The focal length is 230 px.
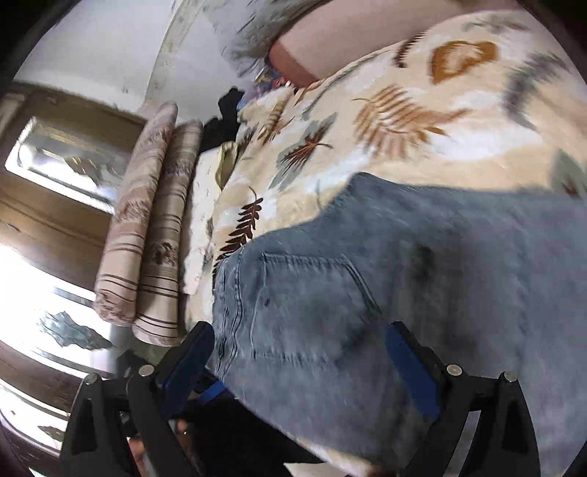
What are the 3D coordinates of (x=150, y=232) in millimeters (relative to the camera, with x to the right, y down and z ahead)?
(-373, -65, 488)

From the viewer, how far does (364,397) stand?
0.136 meters

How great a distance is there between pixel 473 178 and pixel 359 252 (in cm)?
12.0

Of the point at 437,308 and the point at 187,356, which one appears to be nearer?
the point at 187,356

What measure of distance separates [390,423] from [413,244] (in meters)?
0.130

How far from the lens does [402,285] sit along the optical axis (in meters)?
0.147

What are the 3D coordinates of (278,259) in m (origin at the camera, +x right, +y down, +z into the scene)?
(-0.018, 0.002, 0.226)

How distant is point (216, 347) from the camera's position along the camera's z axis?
0.892ft

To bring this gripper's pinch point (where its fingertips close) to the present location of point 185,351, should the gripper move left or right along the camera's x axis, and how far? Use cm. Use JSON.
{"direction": "left", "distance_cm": 4.8}

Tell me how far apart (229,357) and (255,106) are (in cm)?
64.6

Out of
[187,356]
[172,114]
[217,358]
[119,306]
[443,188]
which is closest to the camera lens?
[187,356]

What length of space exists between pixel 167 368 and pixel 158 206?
22.44 inches

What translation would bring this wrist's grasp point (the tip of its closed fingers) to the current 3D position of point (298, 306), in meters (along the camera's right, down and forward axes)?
(0.001, 0.008, 0.077)

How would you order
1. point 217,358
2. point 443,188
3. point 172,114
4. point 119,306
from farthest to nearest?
point 172,114, point 119,306, point 217,358, point 443,188

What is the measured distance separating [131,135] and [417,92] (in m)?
1.338

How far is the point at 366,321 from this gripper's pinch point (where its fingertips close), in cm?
6.1

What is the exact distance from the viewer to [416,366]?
0.074 meters

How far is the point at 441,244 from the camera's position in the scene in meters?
0.131

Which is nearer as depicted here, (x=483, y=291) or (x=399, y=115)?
(x=483, y=291)

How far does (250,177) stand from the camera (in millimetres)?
418

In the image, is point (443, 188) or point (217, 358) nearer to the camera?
point (443, 188)

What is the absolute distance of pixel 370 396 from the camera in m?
0.134

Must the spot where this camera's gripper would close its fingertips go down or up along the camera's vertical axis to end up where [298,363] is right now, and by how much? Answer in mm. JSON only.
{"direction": "down", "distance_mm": 57}

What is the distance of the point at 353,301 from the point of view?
174 mm

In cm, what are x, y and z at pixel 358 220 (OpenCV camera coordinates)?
(5.5, -3.4, 19.2)

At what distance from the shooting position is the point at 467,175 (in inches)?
5.46

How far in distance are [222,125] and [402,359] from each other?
0.789 metres
